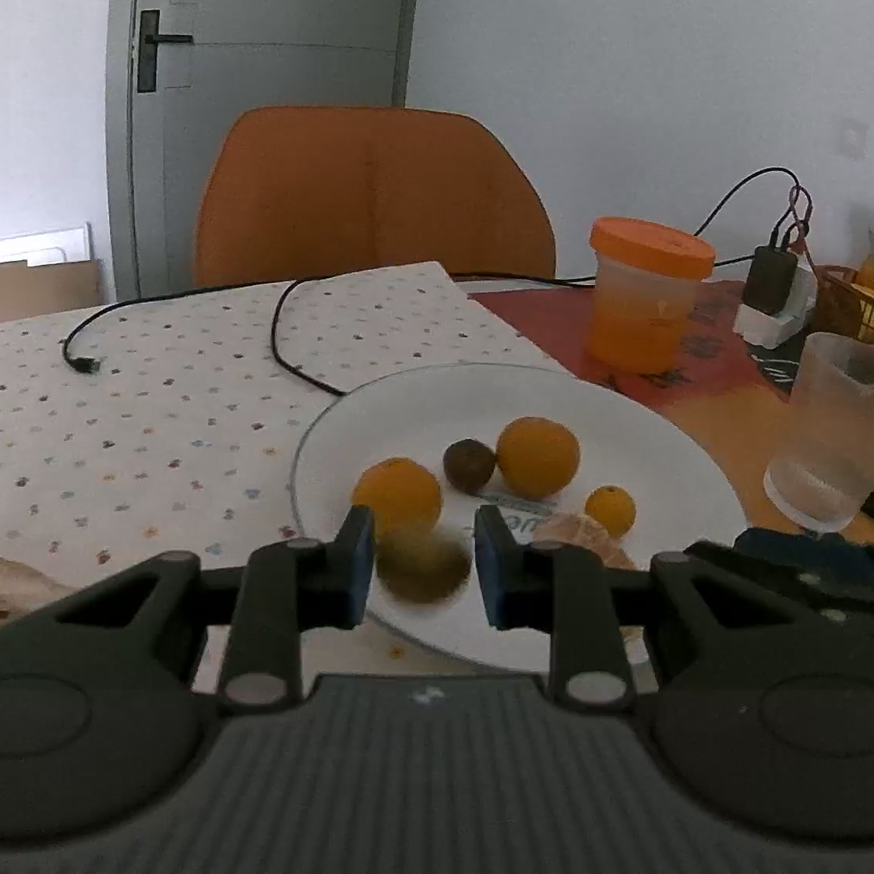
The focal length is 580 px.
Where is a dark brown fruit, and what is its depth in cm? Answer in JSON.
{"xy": [469, 463], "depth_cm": 28.2}
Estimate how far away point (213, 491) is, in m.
0.272
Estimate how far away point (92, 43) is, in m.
1.153
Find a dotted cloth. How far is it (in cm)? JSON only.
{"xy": [44, 423], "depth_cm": 29.9}
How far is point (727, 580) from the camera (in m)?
0.085
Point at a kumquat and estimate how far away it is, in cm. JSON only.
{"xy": [611, 510], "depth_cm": 25.7}
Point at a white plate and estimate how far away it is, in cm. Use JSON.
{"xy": [629, 423], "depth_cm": 31.3}
